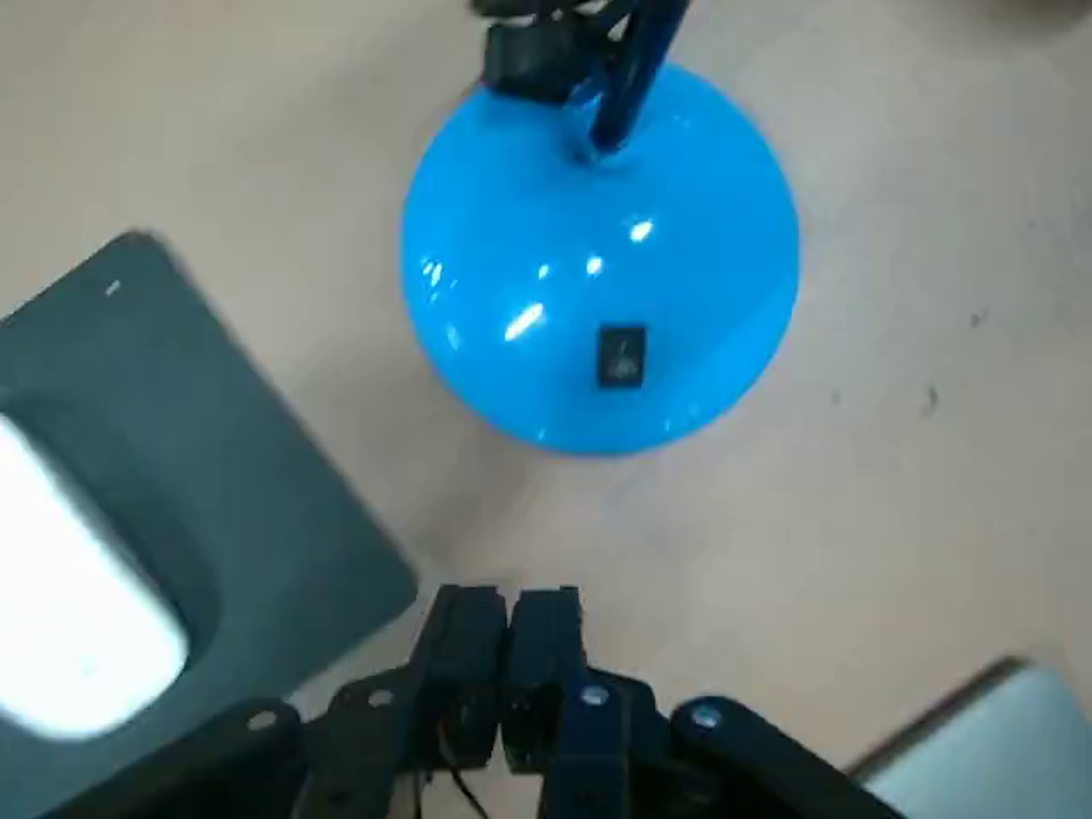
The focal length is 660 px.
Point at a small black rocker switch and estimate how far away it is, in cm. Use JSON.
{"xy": [623, 357], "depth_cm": 19.5}
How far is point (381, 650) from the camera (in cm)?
22.9
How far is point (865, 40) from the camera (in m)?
0.231
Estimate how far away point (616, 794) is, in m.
0.075
